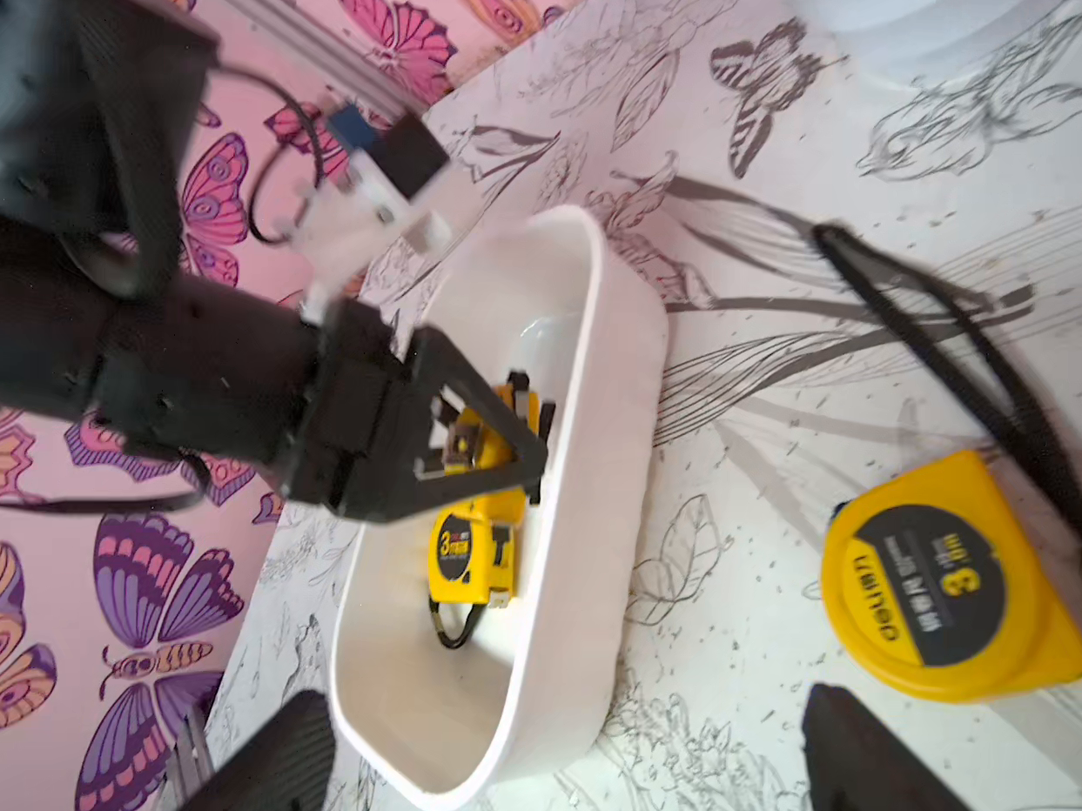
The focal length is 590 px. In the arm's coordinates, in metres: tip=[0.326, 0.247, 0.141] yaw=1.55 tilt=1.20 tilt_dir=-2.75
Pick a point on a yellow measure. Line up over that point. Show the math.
Yellow measure: at (944, 605)
Going straight down, the gripper lands at: (892, 754)
Gap right in the picture: about 0.031 m
Gap up in the picture: about 0.031 m
Picture right, in the arm's axes = (cos(yaw), sin(yaw)) = (cos(1.55), sin(1.55)) = (0.021, 1.000)
Picture up, in the arm's axes = (-sin(yaw), cos(yaw)) = (-1.000, 0.021)
Move = gap right * picture right + gap up * picture up = 0.031 * (0.021, 1.000) + 0.031 * (-1.000, 0.021) = (-0.030, 0.032) m
New position = tip + move = (0.326, 0.247) + (-0.030, 0.032) = (0.296, 0.279) m
Length of the move = sqrt((-0.030)^2 + 0.032^2) = 0.044 m
Lined up to begin with (within 0.02 m)? 0.044 >= 0.02, so no
